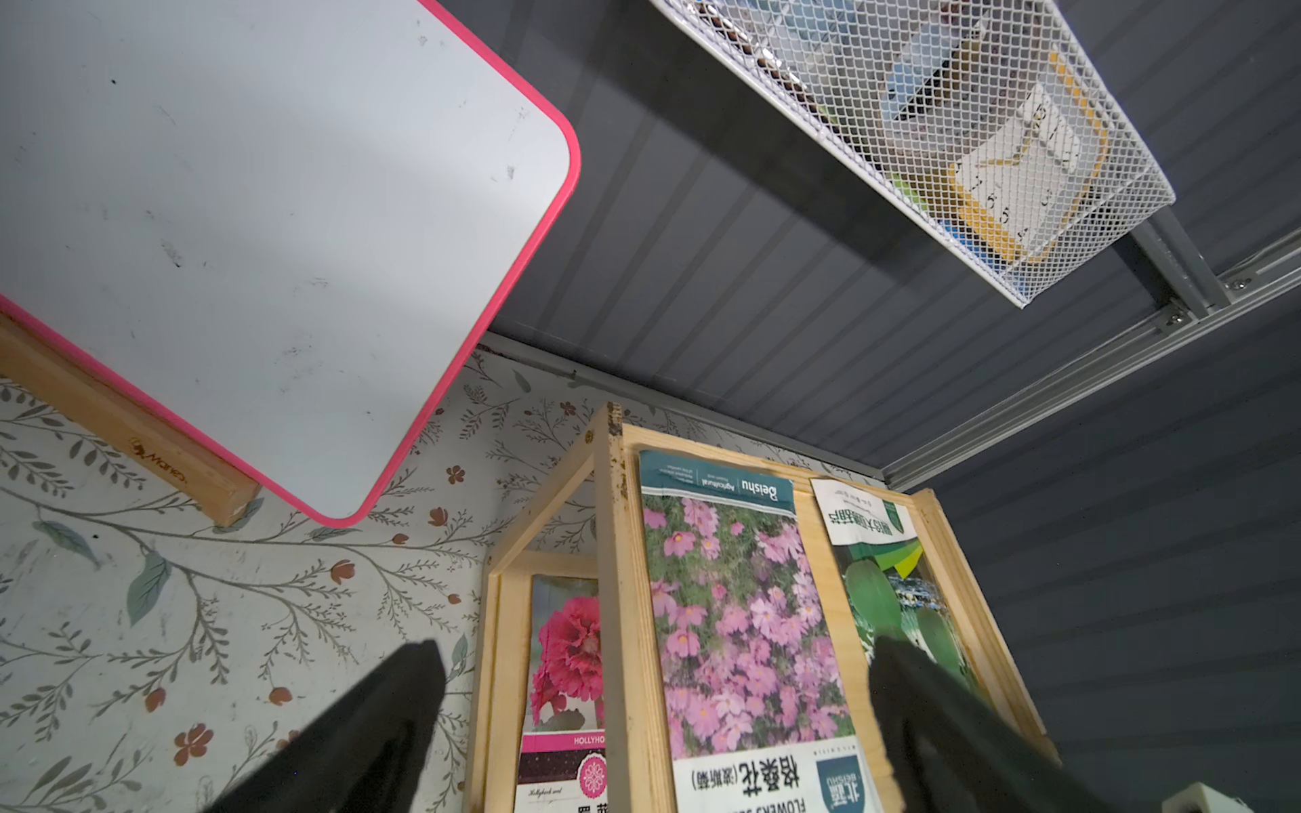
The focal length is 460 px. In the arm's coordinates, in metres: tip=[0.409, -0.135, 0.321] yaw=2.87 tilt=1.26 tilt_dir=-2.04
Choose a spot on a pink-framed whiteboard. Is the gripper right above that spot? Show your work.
Pink-framed whiteboard: pixel (291, 179)
Going straight down, the gripper lands at: (403, 784)
Offset right in the image ≈ -0.165 m
Offset up in the image ≈ 0.224 m
Image right, in the arm's axes = (cos(yaw), sin(yaw)) = (cos(2.87), sin(2.87)) = (-0.963, 0.268)
Image up, in the arm's axes = (-sin(yaw), cos(yaw)) = (-0.268, -0.963)
Move = offset right × image right + offset up × image up = -0.165 × (-0.963, 0.268) + 0.224 × (-0.268, -0.963) = (0.099, -0.260) m
New position = tip + move = (0.409, -0.135) + (0.099, -0.260) = (0.508, -0.395) m
Length of the move = √(0.099² + (-0.260)²) = 0.278 m
Lined up (within 0.02 m)? 0.278 ≥ 0.02, so no
